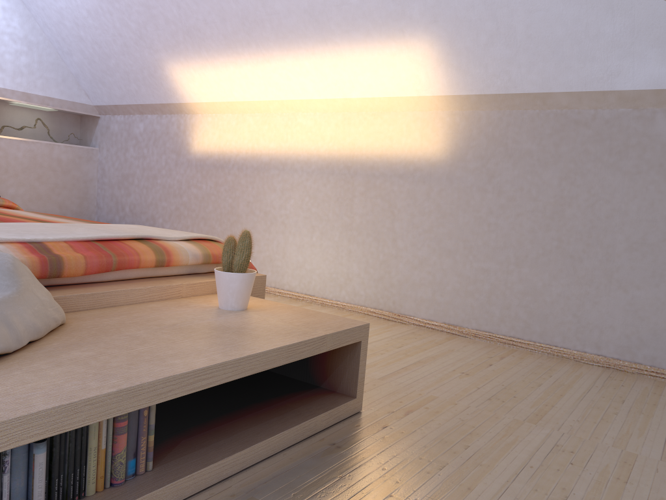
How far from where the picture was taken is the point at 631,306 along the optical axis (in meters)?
2.74

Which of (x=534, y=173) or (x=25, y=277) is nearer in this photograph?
(x=25, y=277)

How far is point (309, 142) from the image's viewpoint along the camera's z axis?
377 centimetres

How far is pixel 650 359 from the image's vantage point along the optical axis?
2.70 metres

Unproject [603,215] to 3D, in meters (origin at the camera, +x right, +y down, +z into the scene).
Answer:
(1.31, -0.17, 2.79)

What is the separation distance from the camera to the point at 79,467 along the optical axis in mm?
1167

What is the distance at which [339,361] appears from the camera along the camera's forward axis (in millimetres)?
1952

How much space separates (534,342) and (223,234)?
231 centimetres

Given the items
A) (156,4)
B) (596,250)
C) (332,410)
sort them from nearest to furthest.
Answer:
(332,410) → (596,250) → (156,4)

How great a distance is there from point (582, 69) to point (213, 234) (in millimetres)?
2712

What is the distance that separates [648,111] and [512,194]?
2.38ft

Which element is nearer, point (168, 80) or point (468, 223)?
point (468, 223)

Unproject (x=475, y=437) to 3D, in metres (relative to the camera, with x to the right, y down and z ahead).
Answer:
(0.45, 0.59, 1.82)

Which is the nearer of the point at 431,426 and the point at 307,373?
the point at 431,426

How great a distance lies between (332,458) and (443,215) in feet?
6.37

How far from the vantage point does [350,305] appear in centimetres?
361

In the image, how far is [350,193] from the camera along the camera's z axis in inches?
142

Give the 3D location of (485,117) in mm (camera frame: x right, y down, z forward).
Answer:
(821, -713, 3106)

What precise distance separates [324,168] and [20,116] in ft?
9.21

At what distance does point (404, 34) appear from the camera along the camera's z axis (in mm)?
3008

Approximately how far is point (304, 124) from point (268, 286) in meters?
1.13

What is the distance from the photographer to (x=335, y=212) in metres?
3.67

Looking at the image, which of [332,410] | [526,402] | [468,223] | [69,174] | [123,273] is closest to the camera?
[332,410]
